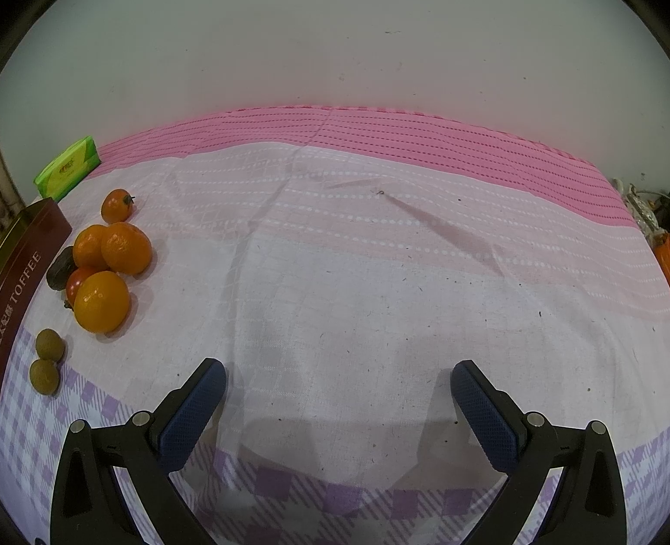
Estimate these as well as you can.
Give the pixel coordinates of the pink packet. This photo doesn't show any pink packet.
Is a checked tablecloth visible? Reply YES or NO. YES
